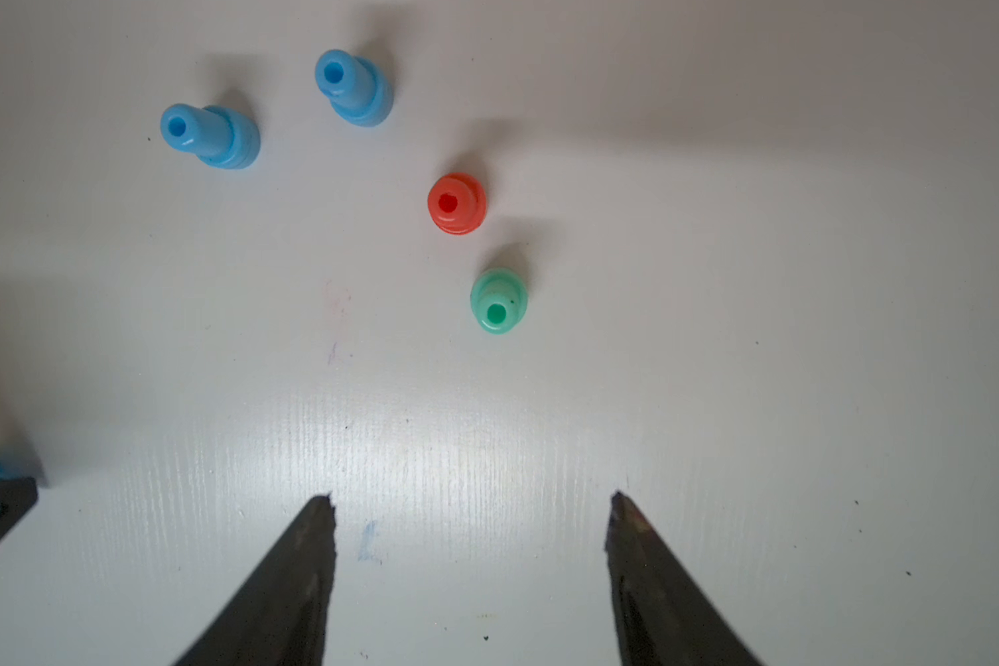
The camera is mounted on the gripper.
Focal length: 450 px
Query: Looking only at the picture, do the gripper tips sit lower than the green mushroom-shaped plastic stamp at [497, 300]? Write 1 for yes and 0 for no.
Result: 1.
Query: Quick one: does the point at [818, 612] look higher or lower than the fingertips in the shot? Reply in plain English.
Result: The point at [818, 612] is lower in the shot.
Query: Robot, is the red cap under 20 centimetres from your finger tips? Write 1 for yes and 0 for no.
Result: 1
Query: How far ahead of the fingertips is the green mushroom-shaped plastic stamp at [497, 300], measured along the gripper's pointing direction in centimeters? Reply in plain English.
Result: To be level with the green mushroom-shaped plastic stamp at [497, 300], the gripper must still advance 9.4 centimetres.
